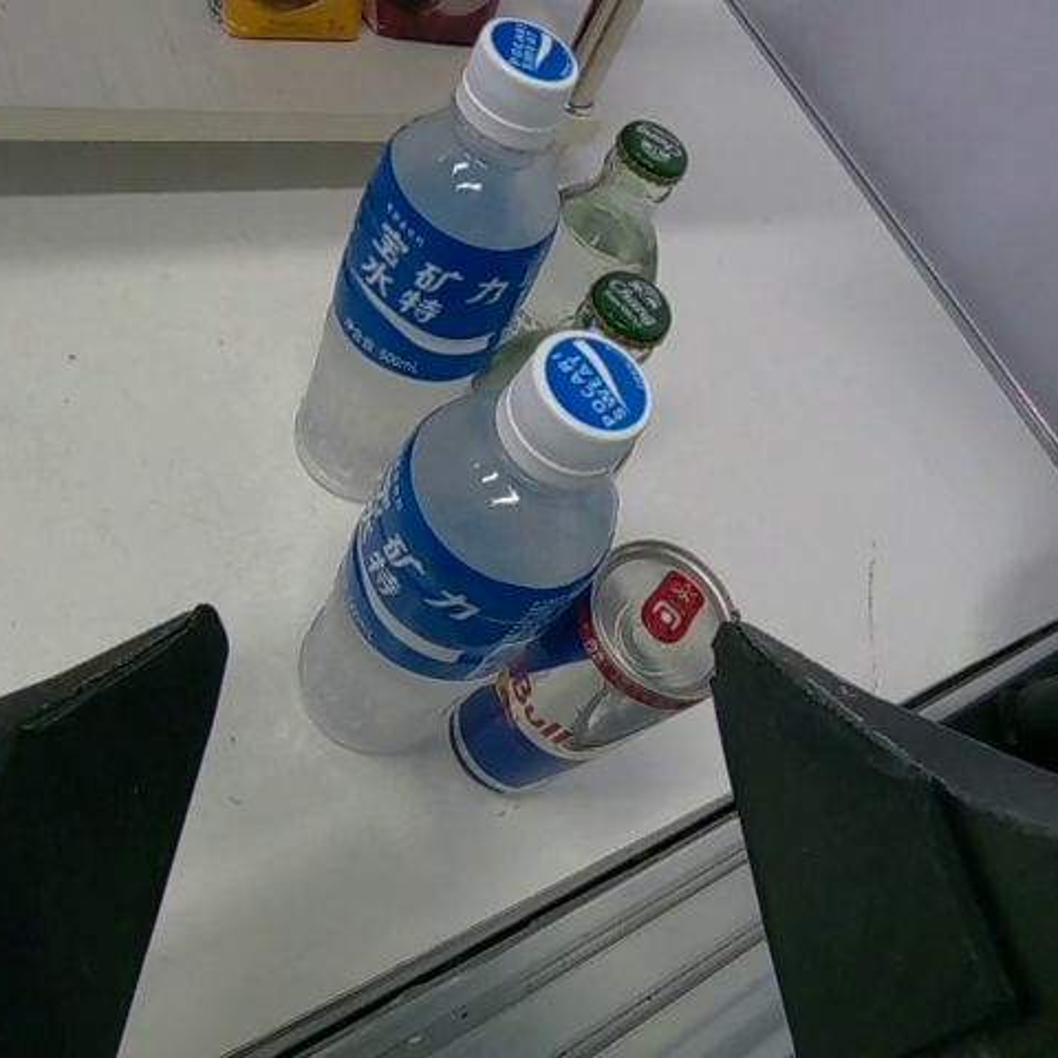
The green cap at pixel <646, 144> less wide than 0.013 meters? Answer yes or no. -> no
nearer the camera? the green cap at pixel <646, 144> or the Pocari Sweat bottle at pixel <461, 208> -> the Pocari Sweat bottle
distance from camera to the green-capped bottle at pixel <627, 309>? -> around 0.262 meters
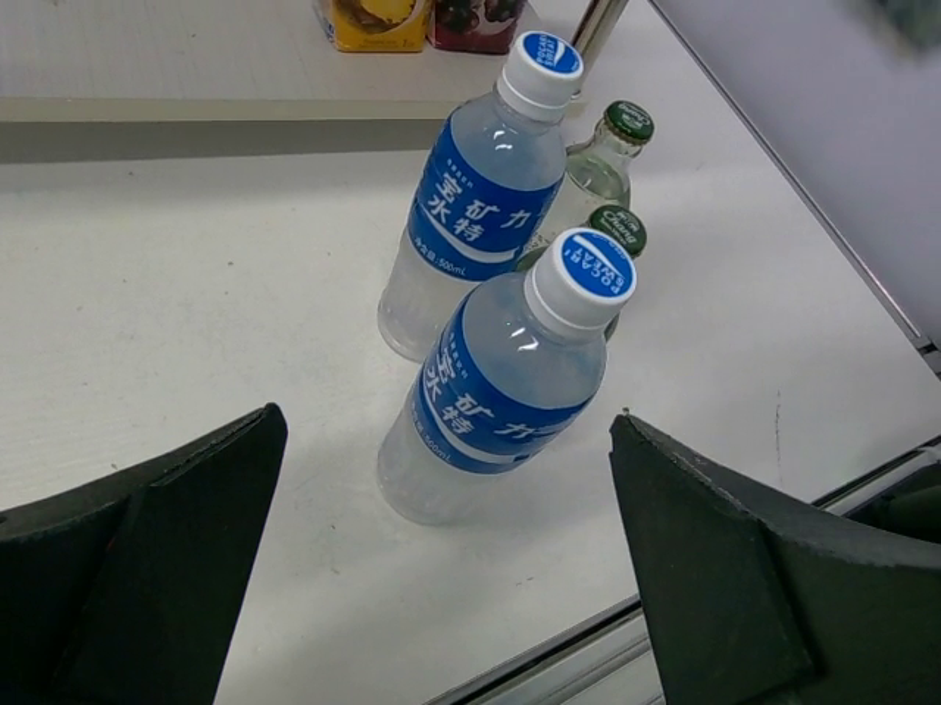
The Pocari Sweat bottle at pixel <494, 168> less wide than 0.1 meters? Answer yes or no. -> yes
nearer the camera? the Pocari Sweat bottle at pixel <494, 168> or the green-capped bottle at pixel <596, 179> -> the Pocari Sweat bottle
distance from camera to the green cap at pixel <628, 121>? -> around 0.289 meters
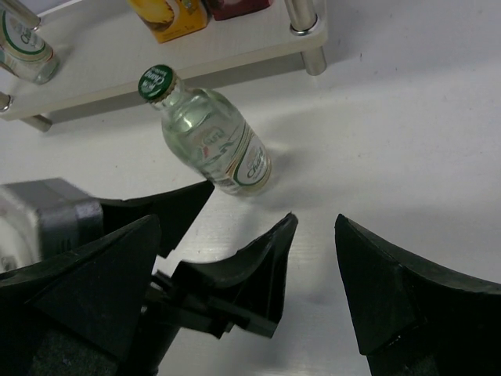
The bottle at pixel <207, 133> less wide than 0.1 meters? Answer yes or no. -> yes
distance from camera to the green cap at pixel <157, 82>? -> around 0.197 meters
